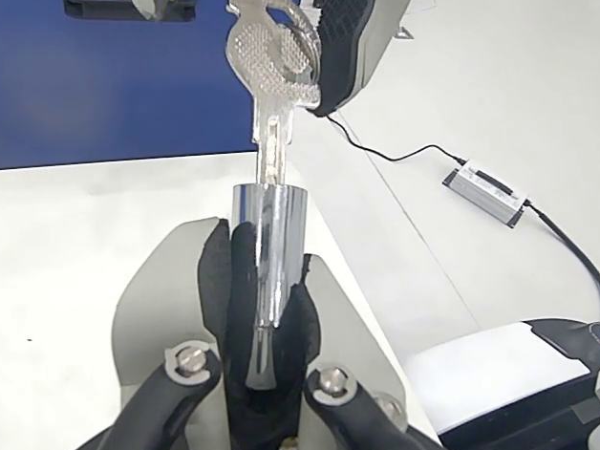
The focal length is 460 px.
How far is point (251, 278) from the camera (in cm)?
10.8
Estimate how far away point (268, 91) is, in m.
0.117
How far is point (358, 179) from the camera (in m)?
1.650
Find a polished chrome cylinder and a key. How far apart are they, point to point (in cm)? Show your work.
Polished chrome cylinder: at (277, 210), depth: about 10.9 cm
Key: at (273, 59), depth: about 11.7 cm
Gap in the image plane: about 4.0 cm
Depth gap = 11.7 - 10.9 = 0.8 cm
Total distance = sqrt(gap in the image plane^2 + depth gap^2) = sqrt(4.0^2 + 0.8^2) = 4.1 cm
